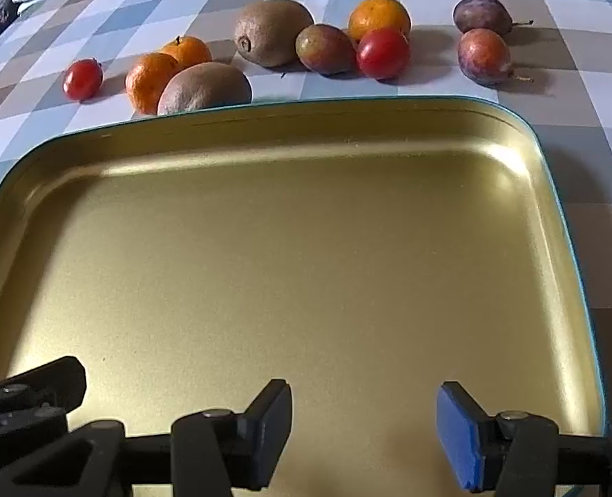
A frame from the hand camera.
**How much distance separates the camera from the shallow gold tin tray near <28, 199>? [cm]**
Roughly 30.9cm.

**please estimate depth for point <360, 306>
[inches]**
Point <360, 306> sits about 9.0in away.

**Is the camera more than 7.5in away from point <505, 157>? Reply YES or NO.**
YES.

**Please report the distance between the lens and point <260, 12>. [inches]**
13.4in or so.

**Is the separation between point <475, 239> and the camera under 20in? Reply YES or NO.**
YES.

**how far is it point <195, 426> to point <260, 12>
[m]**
Roughly 0.323m in a straight line.

